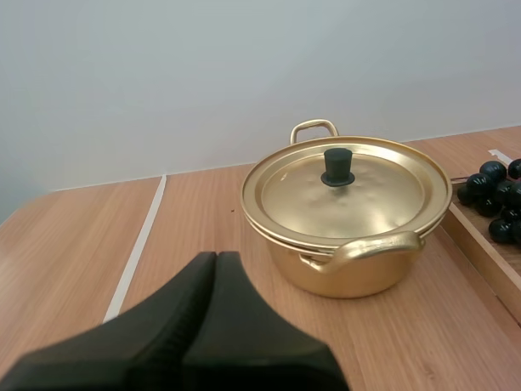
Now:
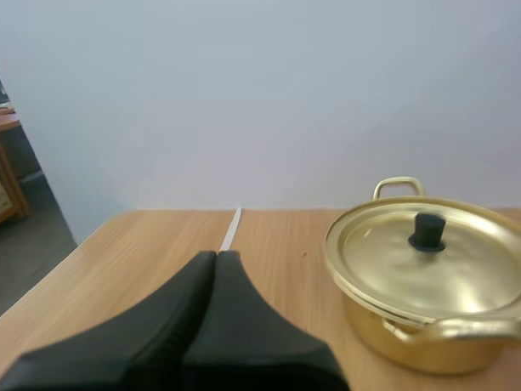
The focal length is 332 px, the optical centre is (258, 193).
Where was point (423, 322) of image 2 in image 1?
[332, 251]
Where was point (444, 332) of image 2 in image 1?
[347, 255]
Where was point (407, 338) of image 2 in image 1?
[321, 268]
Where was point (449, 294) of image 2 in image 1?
[358, 221]
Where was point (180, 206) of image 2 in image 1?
[101, 182]
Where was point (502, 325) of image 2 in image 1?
[398, 238]
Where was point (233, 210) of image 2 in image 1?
[158, 178]
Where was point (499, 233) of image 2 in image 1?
[402, 159]
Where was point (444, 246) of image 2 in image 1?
[353, 178]
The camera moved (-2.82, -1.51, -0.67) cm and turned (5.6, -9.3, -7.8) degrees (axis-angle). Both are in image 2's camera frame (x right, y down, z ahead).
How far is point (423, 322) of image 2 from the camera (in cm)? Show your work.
In image 1: (332, 251)
Lens distortion: small
With the camera's turn undone = (332, 251) rotated by (-5.6, 9.3, 7.8) degrees = (382, 303)
Disparity in x = 382 − 423 = -41 px
Pixels from centre = 382 − 258 = 124 px
Depth = (focal length × move right − pixels from centre × move ahead) ÷ disparity = (332 × (-2.82) − 124 × (-0.67)) ÷ (-41) = (-936.24 − (-83.08)) ÷ (-41) = -853.16 ÷ (-41) = 20.8 cm
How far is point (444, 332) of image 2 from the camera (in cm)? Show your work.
In image 1: (347, 255)
Lens distortion: small
With the camera's turn undone = (347, 255) rotated by (-5.6, 9.3, 7.8) degrees = (398, 311)
Disparity in x = 398 − 444 = -46 px
Pixels from centre = 398 − 258 = 140 px
Depth = (focal length × move right − pixels from centre × move ahead) ÷ disparity = (332 × (-2.82) − 140 × (-0.67)) ÷ (-46) = (-936.24 − (-93.8)) ÷ (-46) = -842.44 ÷ (-46) = 18.3 cm
